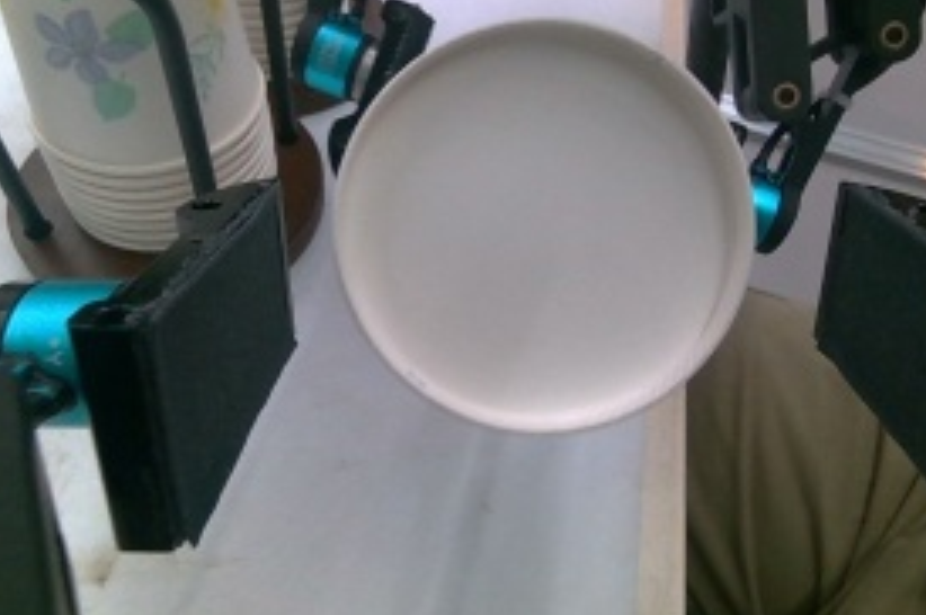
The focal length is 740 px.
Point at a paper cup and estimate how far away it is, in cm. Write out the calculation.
Location: (545, 204)
Edge pixels: (336, 226), (751, 226)
Apparent size = 751 − 336 = 415 px
True size ≈ 7.5 cm
Depth = focal length × true size ÷ apparent size = 740 × 7.5 ÷ 415 = 13.4 cm
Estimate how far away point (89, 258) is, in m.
0.242
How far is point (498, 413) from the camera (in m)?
0.131
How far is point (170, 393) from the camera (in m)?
0.072
